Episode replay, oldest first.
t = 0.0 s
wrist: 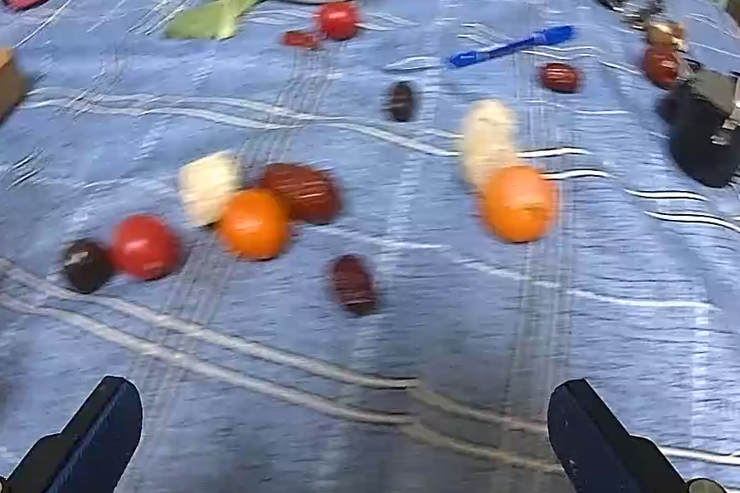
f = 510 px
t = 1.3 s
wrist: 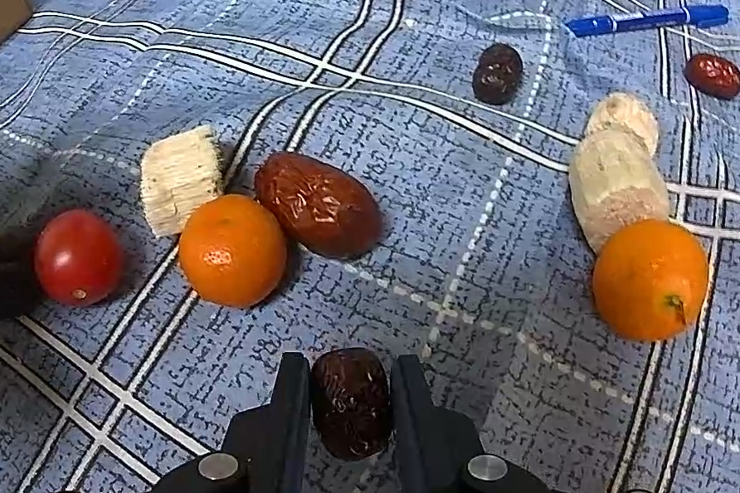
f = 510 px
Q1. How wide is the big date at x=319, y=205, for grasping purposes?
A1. 2.5 cm

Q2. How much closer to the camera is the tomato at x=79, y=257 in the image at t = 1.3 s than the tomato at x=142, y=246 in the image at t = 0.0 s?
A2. 7.5 cm

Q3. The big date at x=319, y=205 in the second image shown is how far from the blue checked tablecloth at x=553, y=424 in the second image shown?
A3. 9.1 cm

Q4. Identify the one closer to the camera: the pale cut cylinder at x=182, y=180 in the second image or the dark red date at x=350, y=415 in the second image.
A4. the dark red date

